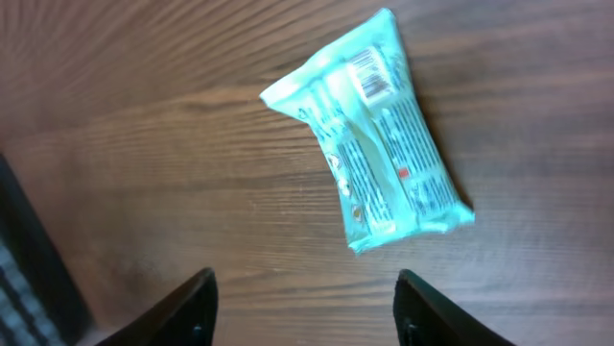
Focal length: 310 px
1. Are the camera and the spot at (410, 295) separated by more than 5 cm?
Yes
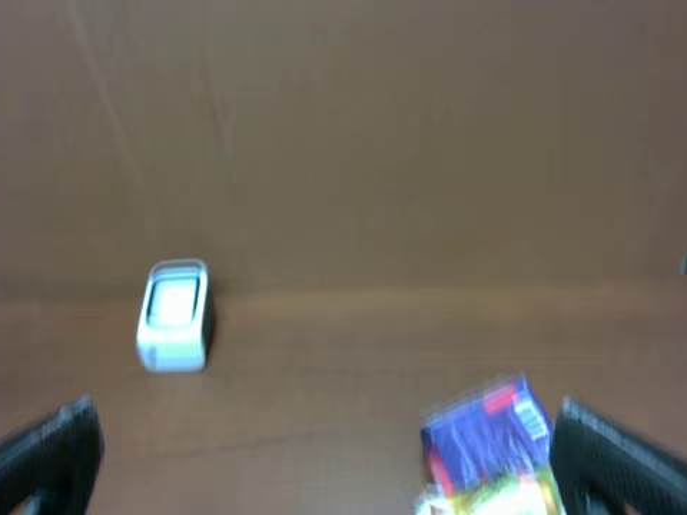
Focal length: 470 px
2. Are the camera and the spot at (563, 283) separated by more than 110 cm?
No
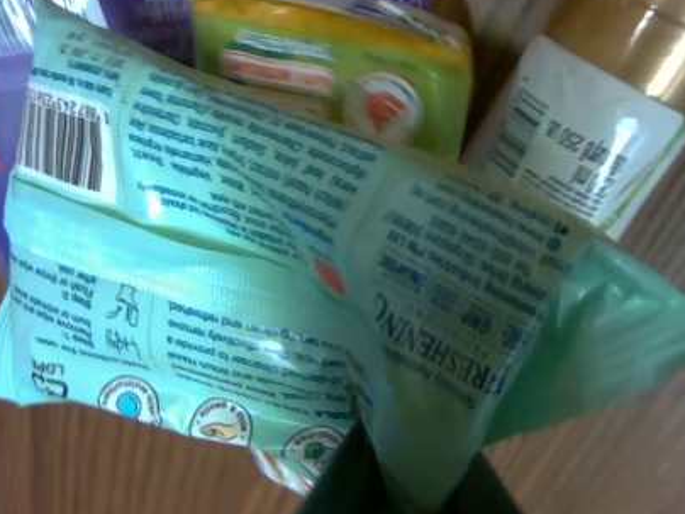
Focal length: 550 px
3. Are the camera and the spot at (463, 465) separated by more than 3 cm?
Yes
